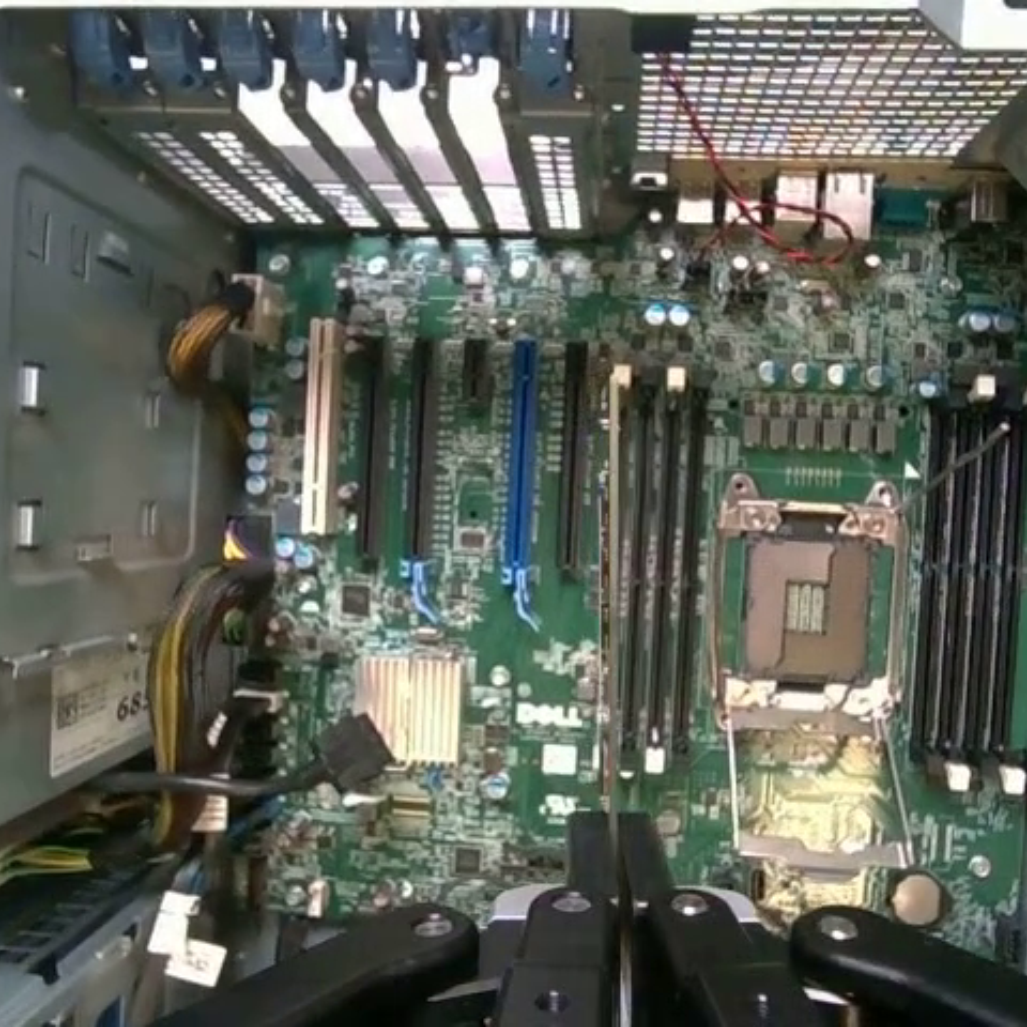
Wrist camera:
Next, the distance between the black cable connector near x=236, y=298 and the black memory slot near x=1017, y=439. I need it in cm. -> 29.7 cm
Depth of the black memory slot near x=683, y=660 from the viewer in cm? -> 34.0 cm
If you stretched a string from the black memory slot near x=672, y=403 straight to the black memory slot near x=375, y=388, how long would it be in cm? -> 12.0 cm
